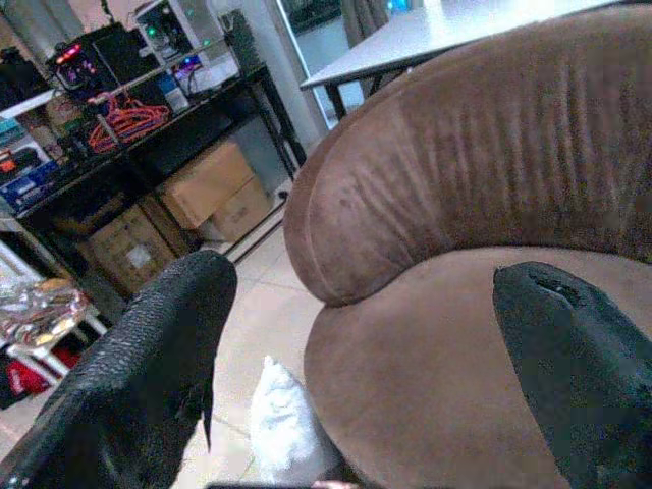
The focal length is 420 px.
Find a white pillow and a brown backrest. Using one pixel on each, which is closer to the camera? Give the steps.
White pillow: pixel (295, 452), depth ≈ 67.2 cm
Brown backrest: pixel (512, 140), depth ≈ 74.6 cm
Compare the depths: 67.2 < 74.6
Answer: white pillow
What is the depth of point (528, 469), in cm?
50.5
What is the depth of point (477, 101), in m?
0.769
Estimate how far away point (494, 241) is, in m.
0.853
